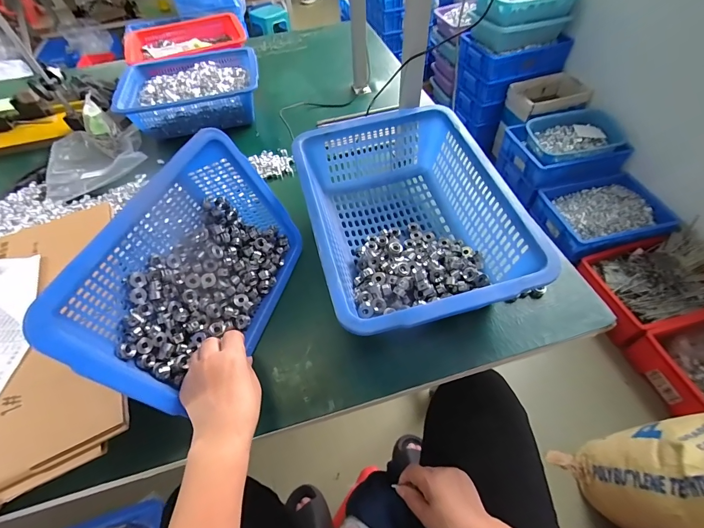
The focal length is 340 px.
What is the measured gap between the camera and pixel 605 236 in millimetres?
1299

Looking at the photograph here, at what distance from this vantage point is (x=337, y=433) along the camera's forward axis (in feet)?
3.43

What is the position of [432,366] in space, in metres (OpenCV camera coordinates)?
(0.107, 0.136, 0.447)

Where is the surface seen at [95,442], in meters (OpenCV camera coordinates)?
(-0.268, 0.186, 0.351)

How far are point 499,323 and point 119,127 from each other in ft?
3.03

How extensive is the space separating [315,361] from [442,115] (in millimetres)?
438

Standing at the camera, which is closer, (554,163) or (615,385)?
(615,385)

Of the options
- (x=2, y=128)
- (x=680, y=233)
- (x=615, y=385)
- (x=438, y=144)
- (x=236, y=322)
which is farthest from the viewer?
(x=680, y=233)

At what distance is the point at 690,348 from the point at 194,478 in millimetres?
1485

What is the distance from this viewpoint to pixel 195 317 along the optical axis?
0.46 metres

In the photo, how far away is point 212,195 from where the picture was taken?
1.645 ft

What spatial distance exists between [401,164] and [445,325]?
30.7 centimetres

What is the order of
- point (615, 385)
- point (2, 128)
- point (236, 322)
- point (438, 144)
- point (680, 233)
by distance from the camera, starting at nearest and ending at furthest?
point (236, 322)
point (438, 144)
point (2, 128)
point (615, 385)
point (680, 233)

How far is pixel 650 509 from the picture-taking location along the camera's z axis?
0.74 metres

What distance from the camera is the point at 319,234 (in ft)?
1.42

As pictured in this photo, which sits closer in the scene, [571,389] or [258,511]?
[258,511]

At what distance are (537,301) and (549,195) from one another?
3.969ft

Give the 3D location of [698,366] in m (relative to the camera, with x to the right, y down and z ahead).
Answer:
(1.116, 0.329, 1.082)

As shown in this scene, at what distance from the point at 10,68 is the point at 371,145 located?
1.52 m

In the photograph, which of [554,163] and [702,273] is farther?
[554,163]

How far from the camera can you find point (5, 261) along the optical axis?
50.7cm

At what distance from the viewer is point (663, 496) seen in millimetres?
710

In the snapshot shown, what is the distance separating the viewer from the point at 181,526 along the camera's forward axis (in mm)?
296
